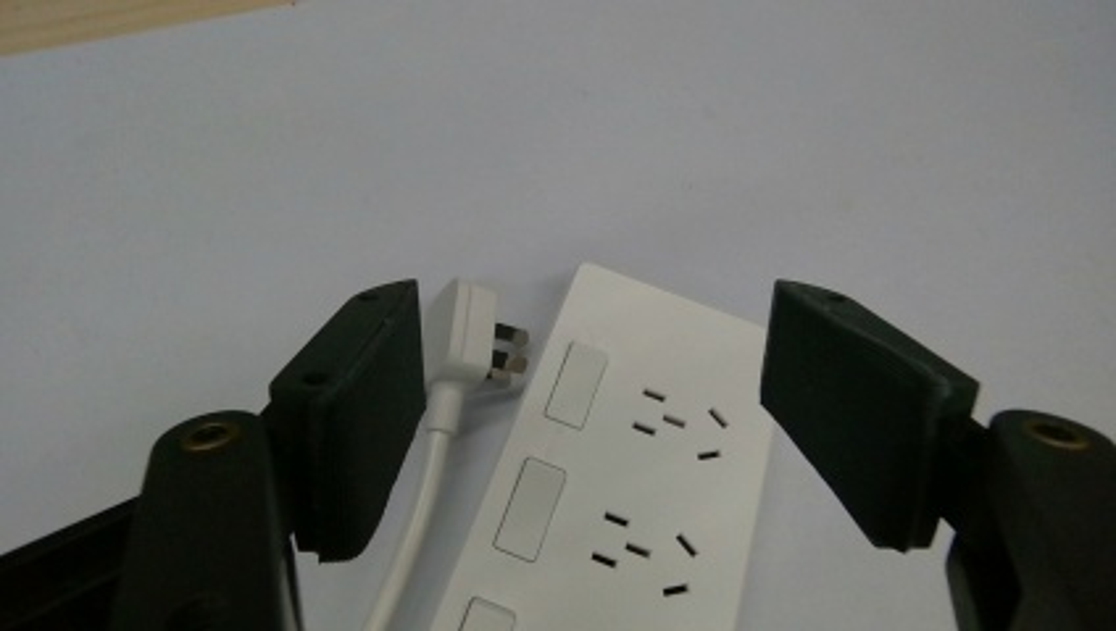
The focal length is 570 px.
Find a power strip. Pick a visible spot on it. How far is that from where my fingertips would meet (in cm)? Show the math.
Where the fingertips would meet: pixel (609, 326), depth: about 11.2 cm
Power strip: pixel (609, 540), depth: about 17.8 cm
Ahead = object depth - fingertip depth = 17.8 - 11.2 = 6.6 cm
Right of the fingertips: about 0.6 cm
Down from the fingertips: about 6.8 cm
Distance = sqrt(ahead^2 + right^2 + down^2) = sqrt(6.6^2 + 0.6^2 + 6.8^2) = 9.5 cm
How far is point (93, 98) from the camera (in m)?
0.26
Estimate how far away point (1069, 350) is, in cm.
24.9
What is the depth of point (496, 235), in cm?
25.1
